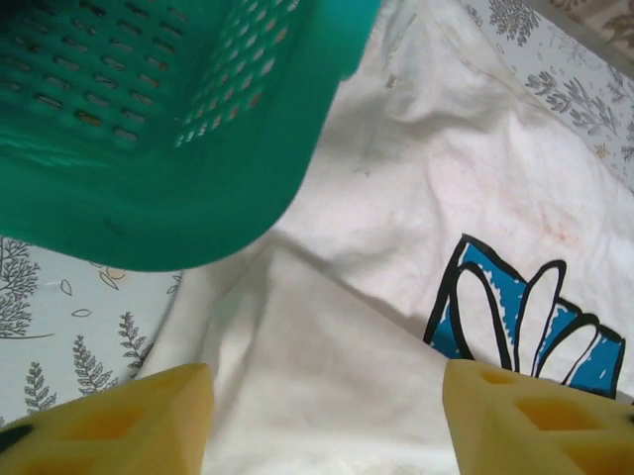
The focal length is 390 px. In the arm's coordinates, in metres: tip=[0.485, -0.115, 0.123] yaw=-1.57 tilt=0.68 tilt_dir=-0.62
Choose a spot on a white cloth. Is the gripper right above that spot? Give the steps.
White cloth: at (454, 222)
Spot straight below the gripper: (236, 325)
Error right in the image: about 0.135 m
Error up in the image: about 0.056 m
Image right, in the arm's axes = (cos(yaw), sin(yaw)) = (cos(-1.57), sin(-1.57)) = (0.001, -1.000)
Image up, in the arm's axes = (-sin(yaw), cos(yaw)) = (1.000, 0.001)
Move = error right * image right + error up * image up = 0.135 * (0.001, -1.000) + 0.056 * (1.000, 0.001) = (0.056, -0.135) m
New position = tip + move = (0.485, -0.115) + (0.056, -0.135) = (0.541, -0.250) m
Distance to move = sqrt(0.056^2 + (-0.135)^2) = 0.146 m
Lined up (within 0.02 m)? 0.146 >= 0.02, so no
